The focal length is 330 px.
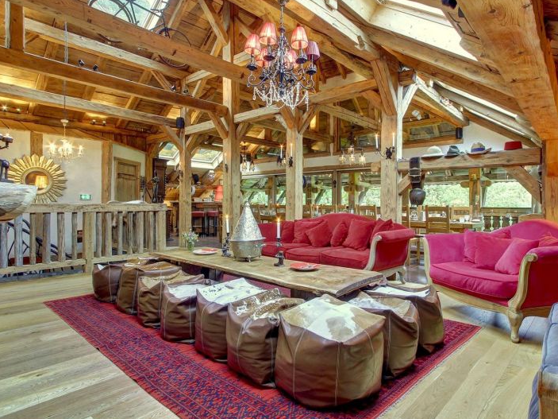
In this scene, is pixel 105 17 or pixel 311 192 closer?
pixel 105 17

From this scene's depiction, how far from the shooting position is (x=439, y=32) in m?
3.43

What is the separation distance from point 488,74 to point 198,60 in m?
3.63

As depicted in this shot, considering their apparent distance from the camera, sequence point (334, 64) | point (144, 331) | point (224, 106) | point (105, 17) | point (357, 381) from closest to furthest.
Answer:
point (357, 381)
point (144, 331)
point (105, 17)
point (224, 106)
point (334, 64)

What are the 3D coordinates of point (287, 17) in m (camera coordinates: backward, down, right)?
(-4.62, -2.65, 0.13)

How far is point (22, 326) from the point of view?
2.75m

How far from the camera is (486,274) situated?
2827 mm

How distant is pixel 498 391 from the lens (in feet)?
5.84

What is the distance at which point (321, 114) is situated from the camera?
10.7 m

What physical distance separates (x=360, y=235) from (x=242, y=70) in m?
3.32

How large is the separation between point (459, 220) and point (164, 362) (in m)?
6.48

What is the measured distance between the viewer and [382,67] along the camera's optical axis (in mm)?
4670

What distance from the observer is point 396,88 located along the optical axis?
4965mm

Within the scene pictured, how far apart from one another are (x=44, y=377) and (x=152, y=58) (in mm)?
7085

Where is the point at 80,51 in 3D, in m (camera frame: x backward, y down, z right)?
(-6.93, -3.23, -4.05)

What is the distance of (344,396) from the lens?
62.0 inches

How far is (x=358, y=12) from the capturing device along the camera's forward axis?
382 centimetres

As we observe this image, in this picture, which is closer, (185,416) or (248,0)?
(185,416)

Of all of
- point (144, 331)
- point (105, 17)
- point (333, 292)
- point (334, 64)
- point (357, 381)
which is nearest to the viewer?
point (357, 381)

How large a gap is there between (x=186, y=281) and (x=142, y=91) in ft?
13.2

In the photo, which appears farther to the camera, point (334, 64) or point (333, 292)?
point (334, 64)

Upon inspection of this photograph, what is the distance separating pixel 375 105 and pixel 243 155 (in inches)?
266

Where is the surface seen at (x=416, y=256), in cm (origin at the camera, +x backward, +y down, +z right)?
(-652, 92, 270)
